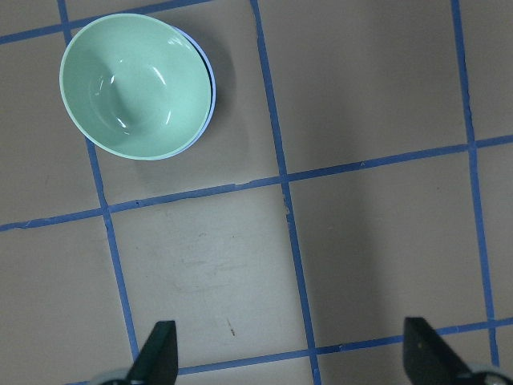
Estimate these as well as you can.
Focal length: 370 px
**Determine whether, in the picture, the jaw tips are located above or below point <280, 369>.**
Above.

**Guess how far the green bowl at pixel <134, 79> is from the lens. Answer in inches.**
Roughly 18.2 inches.

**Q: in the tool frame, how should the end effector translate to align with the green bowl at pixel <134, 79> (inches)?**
6.7 inches to the left and 6.5 inches up.

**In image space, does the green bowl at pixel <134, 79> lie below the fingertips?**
No.

